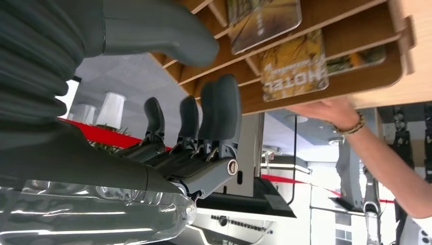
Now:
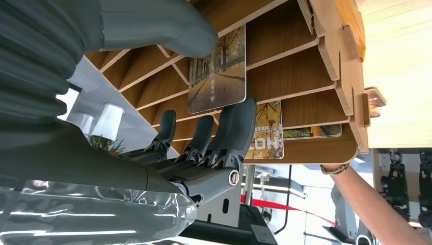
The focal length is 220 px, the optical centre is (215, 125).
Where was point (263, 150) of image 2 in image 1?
[305, 84]
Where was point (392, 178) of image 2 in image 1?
[397, 146]
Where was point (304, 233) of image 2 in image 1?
[310, 206]
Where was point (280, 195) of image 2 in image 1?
[286, 172]
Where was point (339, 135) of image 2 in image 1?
[382, 61]
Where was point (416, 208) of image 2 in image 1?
[421, 172]
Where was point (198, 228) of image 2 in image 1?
[215, 199]
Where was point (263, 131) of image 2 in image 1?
[303, 66]
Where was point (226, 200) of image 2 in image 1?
[240, 172]
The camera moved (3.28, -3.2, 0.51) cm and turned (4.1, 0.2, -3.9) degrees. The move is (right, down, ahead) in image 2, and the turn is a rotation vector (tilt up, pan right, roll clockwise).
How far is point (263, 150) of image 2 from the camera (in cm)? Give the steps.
Match in image 1: (305, 84)
Lens distortion: small
Without the rotation = (305, 84) rotated by (-4.1, -0.2, 3.9) degrees = (305, 106)
Shift in y = 106 - 150 = -44 px
Pixels from centre = 106 - 125 = -19 px
Depth = (focal length * move down - pixels from centre * move ahead) / shift = (220 * (-3.2) - (-19) * 0.51) / (-44) = (-704 - (-9.69)) / (-44) = -694.31 / (-44) = 15.8 cm
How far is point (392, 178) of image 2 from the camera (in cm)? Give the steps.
Match in image 1: (397, 146)
Lens distortion: small
Without the rotation = (397, 146) rotated by (-4.1, -0.2, 3.9) degrees = (395, 174)
Shift in y = 174 - 178 = -4 px, too small to triangulate
Estimated depth ~ 159.9 cm
